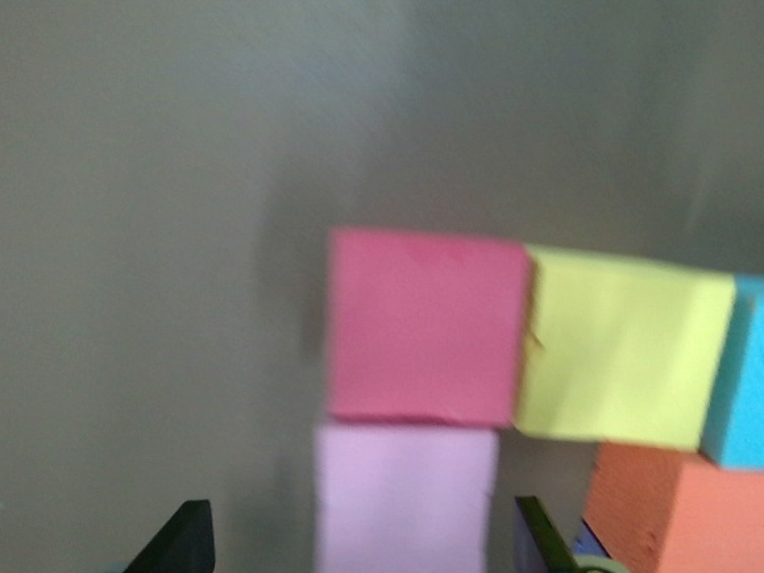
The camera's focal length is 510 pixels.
Depth estimate for the red block @ column 685, row 520, please. I need it in centimetres. A rough figure will do.
Answer: Around 18 cm.
In this picture, how far from the camera is the pink block @ column 427, row 308? I need it in centimetres. A rough figure will do.
Answer: Around 16 cm.
Is the pink block @ column 427, row 308's width under 10 cm? Return a boolean.
Answer: True
